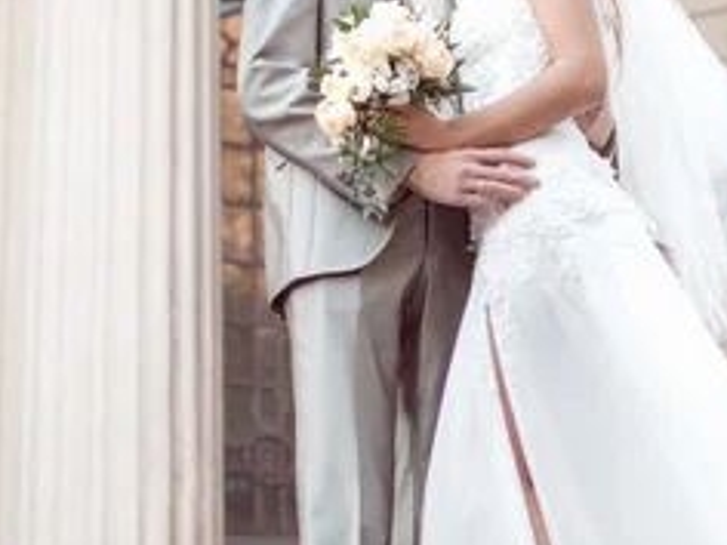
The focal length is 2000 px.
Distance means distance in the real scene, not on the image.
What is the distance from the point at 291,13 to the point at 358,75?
1.18ft

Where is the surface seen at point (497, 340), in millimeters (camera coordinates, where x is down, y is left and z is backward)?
(147, -291, -4326)

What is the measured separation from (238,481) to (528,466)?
8197mm

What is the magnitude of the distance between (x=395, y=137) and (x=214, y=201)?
4.74 metres

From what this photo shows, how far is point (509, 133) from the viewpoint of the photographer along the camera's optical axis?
4360 millimetres

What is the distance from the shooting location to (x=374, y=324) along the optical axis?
426 cm

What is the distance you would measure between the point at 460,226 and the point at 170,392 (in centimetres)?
401

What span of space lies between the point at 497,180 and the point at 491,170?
24 millimetres

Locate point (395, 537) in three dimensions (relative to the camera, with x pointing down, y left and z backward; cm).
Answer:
(57, -7, -427)

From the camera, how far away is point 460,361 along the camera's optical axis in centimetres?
436

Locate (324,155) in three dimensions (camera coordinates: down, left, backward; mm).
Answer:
(-248, 81, -4236)

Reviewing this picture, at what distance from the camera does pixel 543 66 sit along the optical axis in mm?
4467

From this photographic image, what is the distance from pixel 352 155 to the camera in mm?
4171

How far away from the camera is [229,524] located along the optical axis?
1226 centimetres

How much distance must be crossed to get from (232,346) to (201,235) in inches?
160

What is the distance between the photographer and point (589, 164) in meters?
4.53

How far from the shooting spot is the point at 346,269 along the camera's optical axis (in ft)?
13.9

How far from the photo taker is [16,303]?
11.4 meters
